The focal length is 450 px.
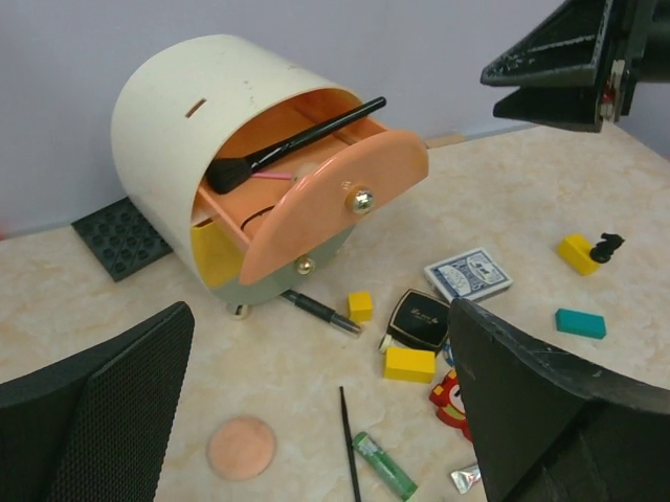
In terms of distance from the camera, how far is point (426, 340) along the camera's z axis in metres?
0.50

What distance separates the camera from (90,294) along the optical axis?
21.28 inches

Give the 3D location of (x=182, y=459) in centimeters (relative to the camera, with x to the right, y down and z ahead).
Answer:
(-14.3, 19.6, 41.7)

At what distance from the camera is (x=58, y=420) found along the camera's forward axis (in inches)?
2.80

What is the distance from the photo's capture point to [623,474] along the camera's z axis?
2.55 inches

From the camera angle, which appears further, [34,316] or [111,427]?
[34,316]

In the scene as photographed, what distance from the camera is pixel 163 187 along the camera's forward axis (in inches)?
15.68

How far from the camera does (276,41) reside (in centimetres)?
58.5

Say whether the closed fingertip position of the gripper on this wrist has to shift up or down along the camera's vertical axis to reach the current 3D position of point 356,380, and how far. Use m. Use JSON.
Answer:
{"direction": "down", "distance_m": 0.118}

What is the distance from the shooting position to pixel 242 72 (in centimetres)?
40.6

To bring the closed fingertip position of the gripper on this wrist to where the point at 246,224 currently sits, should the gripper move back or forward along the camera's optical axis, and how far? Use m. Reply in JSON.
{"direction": "forward", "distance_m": 0.227}

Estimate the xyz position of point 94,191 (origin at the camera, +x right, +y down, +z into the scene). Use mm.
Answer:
(-343, -84, 631)

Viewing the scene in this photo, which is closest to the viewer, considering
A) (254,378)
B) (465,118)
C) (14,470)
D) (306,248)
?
(14,470)

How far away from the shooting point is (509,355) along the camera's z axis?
10.2cm

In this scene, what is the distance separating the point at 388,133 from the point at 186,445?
34.1 centimetres

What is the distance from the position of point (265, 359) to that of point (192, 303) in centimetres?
11.9

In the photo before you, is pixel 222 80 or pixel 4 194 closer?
pixel 222 80

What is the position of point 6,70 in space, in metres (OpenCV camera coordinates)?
(-0.368, -0.203, 0.490)

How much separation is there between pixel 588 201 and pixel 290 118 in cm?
48.4

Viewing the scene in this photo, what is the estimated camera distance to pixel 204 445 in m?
0.43

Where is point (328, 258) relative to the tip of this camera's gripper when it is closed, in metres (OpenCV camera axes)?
(-0.004, -0.010, 0.412)

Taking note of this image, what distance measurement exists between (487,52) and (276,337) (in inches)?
21.87

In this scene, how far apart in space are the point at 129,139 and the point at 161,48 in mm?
174

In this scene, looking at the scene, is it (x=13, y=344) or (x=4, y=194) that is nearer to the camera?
(x=13, y=344)

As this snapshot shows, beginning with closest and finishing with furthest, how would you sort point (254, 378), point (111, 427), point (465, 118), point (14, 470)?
point (14, 470)
point (111, 427)
point (254, 378)
point (465, 118)

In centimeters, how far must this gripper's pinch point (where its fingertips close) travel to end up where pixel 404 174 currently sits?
27.8

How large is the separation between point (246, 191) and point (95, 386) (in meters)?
0.34
